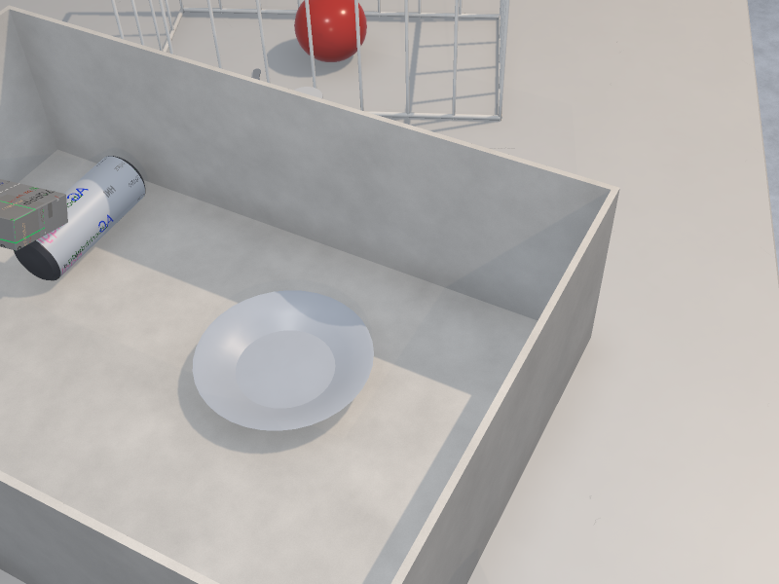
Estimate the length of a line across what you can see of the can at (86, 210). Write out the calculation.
Physical size ≈ 13.9 cm
Edges: (26, 269), (133, 166)
Size in the image = √((133 - 26)² + (269 - 166)²) = 149 px
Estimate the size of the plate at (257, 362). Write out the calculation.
Physical size ≈ 14.9 cm
Edges: (193, 369), (373, 351)
Size in the image = √((373 - 193)² + (369 - 351)²) = 181 px
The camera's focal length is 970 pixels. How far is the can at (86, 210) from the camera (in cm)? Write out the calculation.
Depth = focal length × physical size / size in the image = 970 × 13.9 / 149 = 90.5 cm
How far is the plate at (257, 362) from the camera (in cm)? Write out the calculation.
Depth = focal length × physical size / size in the image = 970 × 14.9 / 181 = 79.9 cm
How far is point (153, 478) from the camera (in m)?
0.748
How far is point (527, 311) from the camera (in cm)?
84.8
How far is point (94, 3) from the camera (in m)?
1.244
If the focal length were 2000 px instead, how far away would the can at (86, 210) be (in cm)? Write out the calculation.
Depth = focal length × physical size / size in the image = 2000 × 13.9 / 149 = 186.6 cm
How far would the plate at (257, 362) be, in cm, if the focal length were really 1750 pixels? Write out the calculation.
Depth = focal length × physical size / size in the image = 1750 × 14.9 / 181 = 144.1 cm
